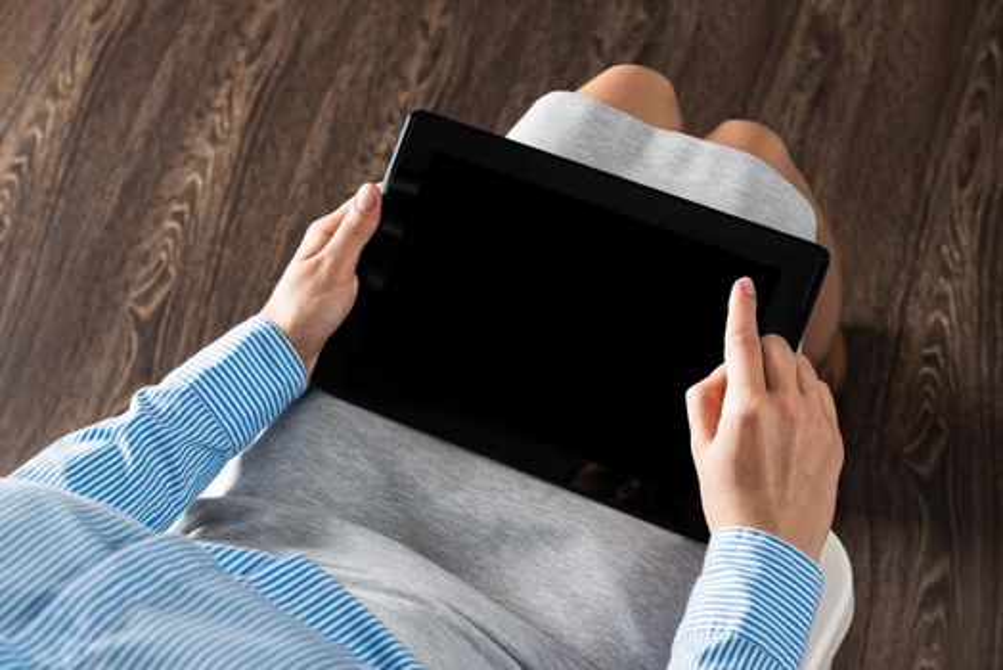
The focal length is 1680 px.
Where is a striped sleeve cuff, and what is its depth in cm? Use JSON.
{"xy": [245, 378], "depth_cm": 97.5}
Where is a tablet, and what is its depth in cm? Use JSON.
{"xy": [552, 314], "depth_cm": 98.4}
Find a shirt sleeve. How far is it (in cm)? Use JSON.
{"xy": [180, 425], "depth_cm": 94.8}
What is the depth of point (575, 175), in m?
0.987
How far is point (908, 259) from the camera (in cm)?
139.4
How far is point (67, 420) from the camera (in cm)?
142.4
